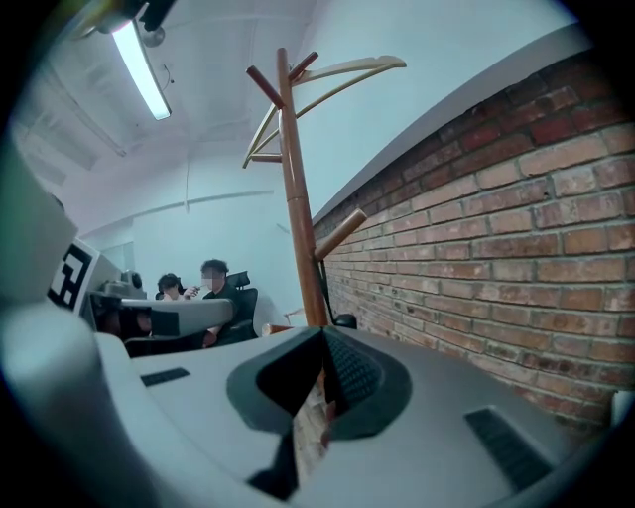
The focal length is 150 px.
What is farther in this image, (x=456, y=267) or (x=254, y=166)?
(x=254, y=166)

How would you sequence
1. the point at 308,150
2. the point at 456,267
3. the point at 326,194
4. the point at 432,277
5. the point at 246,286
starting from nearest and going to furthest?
the point at 456,267
the point at 432,277
the point at 326,194
the point at 308,150
the point at 246,286

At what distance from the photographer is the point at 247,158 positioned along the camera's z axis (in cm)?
35.2

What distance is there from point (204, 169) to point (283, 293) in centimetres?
212.2

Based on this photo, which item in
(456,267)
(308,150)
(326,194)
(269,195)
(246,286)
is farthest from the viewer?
(269,195)

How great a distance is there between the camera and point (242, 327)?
0.981 meters

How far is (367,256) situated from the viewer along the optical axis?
79.6cm

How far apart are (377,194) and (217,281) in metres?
1.452

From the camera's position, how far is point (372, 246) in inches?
29.34

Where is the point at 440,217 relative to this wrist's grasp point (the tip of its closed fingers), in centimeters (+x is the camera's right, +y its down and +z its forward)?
(37.6, -16.2, 28.5)

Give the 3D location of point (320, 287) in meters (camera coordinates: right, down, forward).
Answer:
(-0.001, 0.049, 0.206)

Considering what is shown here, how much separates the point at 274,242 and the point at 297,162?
1840 mm

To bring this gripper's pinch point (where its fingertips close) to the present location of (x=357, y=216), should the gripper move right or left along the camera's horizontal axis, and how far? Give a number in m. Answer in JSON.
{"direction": "right", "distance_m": 0.048}

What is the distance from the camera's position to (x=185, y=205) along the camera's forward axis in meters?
1.576

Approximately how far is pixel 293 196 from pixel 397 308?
2.176 feet

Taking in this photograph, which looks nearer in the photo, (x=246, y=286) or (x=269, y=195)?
(x=246, y=286)

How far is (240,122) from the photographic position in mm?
1606

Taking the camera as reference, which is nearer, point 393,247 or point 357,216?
point 357,216

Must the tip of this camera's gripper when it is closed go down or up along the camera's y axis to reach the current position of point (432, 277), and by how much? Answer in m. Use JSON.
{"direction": "down", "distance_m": 0.033}

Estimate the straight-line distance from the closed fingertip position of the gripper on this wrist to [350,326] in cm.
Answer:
10.4

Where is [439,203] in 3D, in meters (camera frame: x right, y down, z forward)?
(0.365, -0.152, 0.385)

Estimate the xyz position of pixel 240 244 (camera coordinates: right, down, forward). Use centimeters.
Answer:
(-106.0, -10.4, 180.5)

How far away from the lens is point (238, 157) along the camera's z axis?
1848 mm

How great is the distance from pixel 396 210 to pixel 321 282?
20.05 inches

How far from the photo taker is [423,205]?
44.1cm

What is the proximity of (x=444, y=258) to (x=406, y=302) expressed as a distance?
26.1 cm

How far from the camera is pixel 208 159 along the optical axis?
169.0 cm
